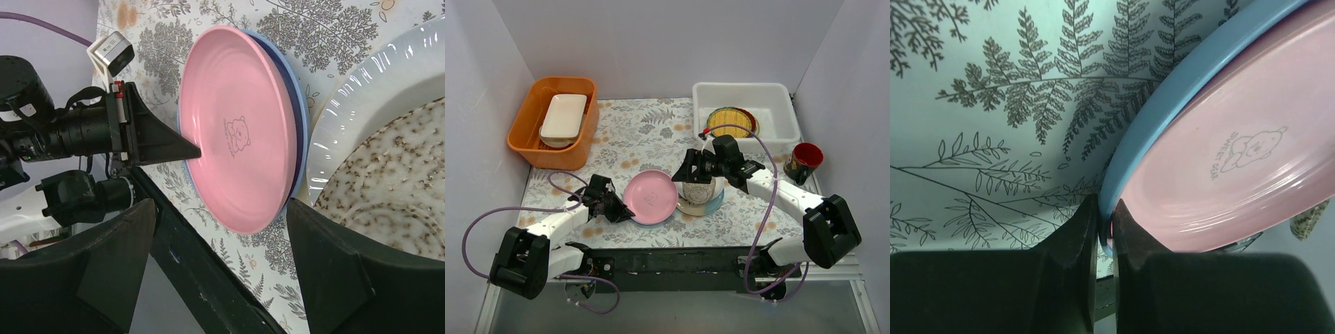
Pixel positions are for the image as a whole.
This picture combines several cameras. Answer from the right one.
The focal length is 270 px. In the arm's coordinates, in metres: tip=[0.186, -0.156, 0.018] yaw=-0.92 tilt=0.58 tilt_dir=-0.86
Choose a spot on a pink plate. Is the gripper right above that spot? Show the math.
Pink plate: pixel (1237, 153)
Going straight down, the gripper lands at: (1097, 193)
Gap right in the picture ≈ 0.089 m
Gap up in the picture ≈ 0.004 m
Picture right, in the arm's axes = (cos(yaw), sin(yaw)) = (cos(-0.92), sin(-0.92)) = (0.606, -0.796)
Picture up, in the arm's axes = (-sin(yaw), cos(yaw)) = (0.796, 0.606)
Move = gap right * picture right + gap up * picture up = 0.089 * (0.606, -0.796) + 0.004 * (0.796, 0.606) = (0.057, -0.068) m
Target = tip + move = (0.186, -0.156) + (0.057, -0.068) = (0.243, -0.224) m
Length of the move = sqrt(0.057^2 + (-0.068)^2) = 0.089 m
Lined up (within 0.02 m)? 0.089 >= 0.02, so no
